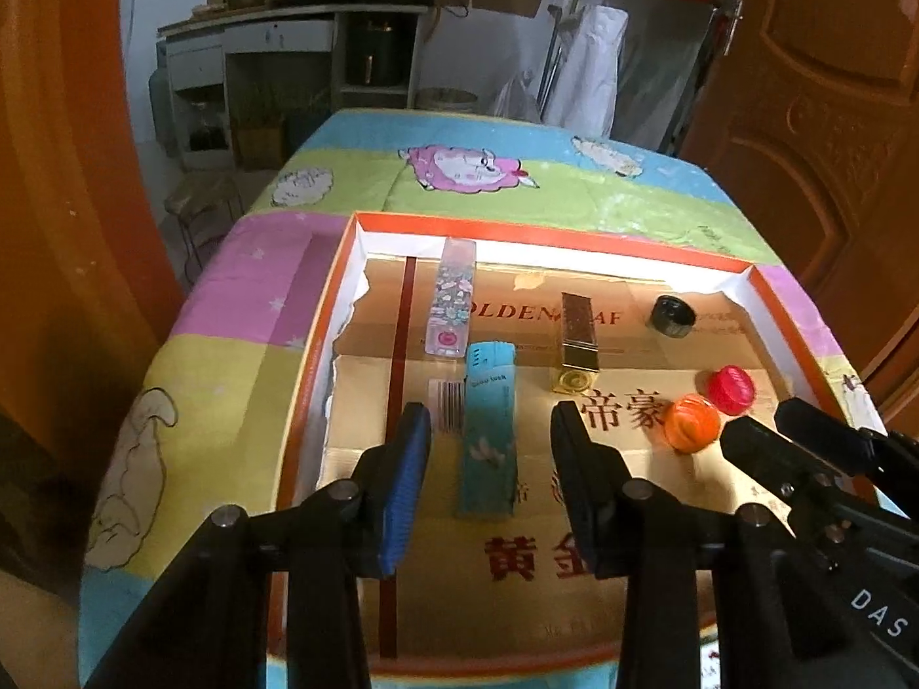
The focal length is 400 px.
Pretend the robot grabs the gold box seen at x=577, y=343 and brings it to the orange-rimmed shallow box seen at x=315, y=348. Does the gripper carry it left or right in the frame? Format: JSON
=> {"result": "left"}
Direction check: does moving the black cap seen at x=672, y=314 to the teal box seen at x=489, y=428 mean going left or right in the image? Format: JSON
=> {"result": "left"}
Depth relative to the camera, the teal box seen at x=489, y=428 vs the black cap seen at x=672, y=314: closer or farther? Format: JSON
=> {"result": "closer"}
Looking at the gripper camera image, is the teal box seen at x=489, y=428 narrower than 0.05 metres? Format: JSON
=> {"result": true}
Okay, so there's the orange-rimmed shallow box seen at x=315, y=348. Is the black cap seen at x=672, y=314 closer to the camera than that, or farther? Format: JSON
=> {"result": "farther"}
